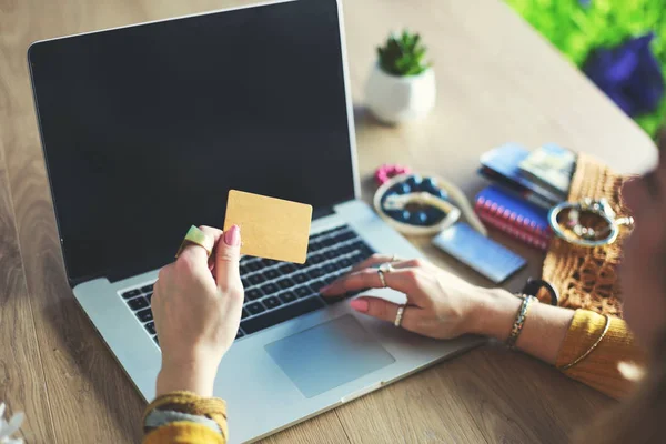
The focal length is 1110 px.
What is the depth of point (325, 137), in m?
1.256
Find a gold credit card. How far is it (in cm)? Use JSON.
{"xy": [270, 225], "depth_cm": 106.1}
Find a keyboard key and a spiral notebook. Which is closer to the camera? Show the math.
Keyboard key: pixel (281, 314), depth ≈ 116.1 cm
Spiral notebook: pixel (514, 217), depth ≈ 131.7 cm
Depths: 116.1 < 131.7
Closer to the camera: keyboard key
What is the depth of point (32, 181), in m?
1.292
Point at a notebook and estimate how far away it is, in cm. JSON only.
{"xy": [513, 174], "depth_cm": 135.6}
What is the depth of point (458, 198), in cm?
136.0
